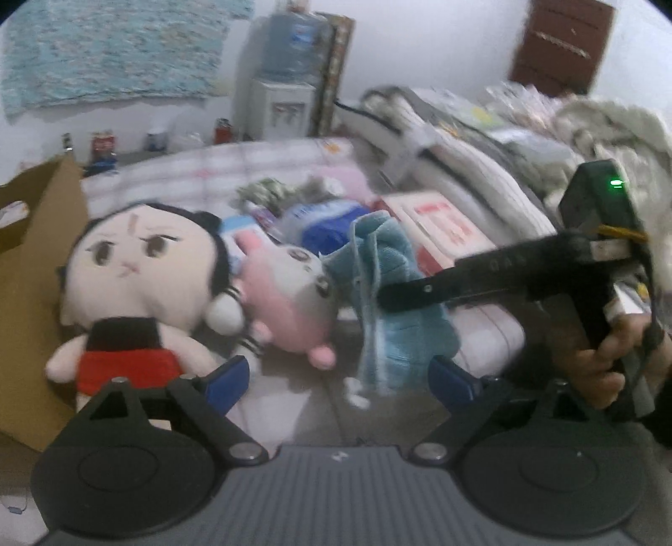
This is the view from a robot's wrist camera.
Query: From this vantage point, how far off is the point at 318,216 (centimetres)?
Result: 33.3 cm or so.
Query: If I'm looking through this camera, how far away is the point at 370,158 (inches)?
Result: Somewhere near 22.1 in.
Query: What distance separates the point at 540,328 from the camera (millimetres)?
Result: Maybe 328 mm.
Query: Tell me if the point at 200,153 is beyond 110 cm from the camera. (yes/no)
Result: no
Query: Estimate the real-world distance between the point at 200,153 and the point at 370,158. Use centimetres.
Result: Roughly 31.6 cm in a straight line.
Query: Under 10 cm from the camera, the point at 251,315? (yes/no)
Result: no
